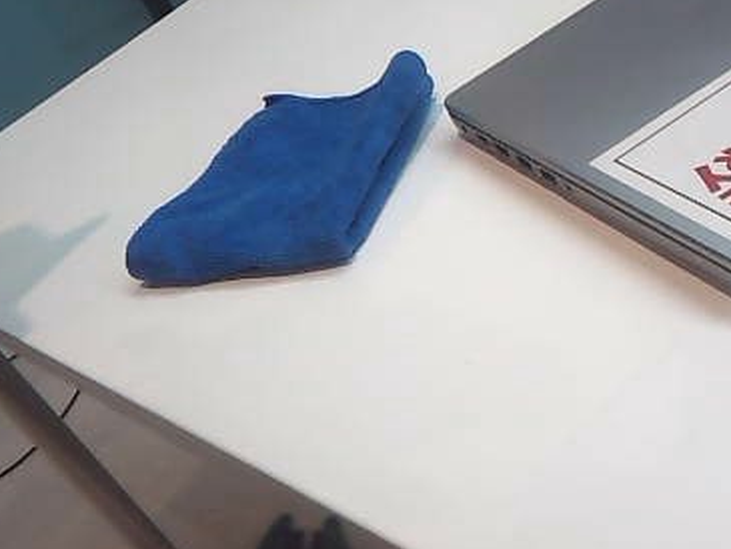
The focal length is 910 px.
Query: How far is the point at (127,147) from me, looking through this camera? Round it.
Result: The camera is 72 cm from the point at (127,147).
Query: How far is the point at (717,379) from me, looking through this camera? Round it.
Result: The camera is 28 cm from the point at (717,379).
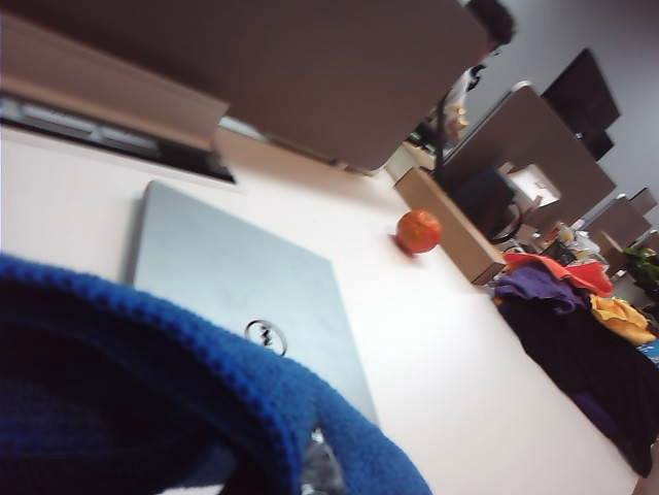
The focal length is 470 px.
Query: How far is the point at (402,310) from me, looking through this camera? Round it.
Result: The camera is 65 cm from the point at (402,310).
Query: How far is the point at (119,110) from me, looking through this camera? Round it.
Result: The camera is 54 cm from the point at (119,110).
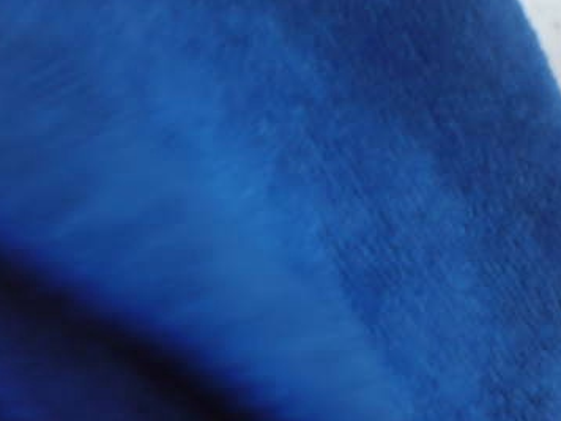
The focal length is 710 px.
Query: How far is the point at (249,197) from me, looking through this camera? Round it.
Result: The camera is 13 cm from the point at (249,197).
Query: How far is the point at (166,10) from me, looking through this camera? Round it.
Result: The camera is 13 cm from the point at (166,10).
